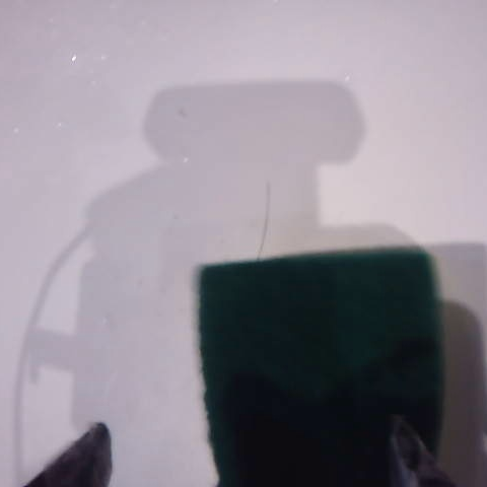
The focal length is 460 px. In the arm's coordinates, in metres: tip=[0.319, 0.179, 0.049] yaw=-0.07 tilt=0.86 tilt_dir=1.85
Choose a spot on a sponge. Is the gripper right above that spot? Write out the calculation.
Sponge: pixel (319, 336)
Spot straight below the gripper: (312, 406)
Error right in the image ≈ 0.002 m
Error up in the image ≈ 0.019 m
Image right, in the arm's axes = (cos(yaw), sin(yaw)) = (cos(-0.07), sin(-0.07)) = (0.998, -0.070)
Image up, in the arm's axes = (-sin(yaw), cos(yaw)) = (0.070, 0.998)
Move = error right · image right + error up · image up = 0.002 · (0.998, -0.070) + 0.019 · (0.070, 0.998) = (0.003, 0.019) m
New position = tip + move = (0.319, 0.179) + (0.003, 0.019) = (0.322, 0.198) m
Distance to move = √(0.003² + 0.019²) = 0.019 m
Lined up (within 0.02 m)? 0.019 < 0.02, so yes
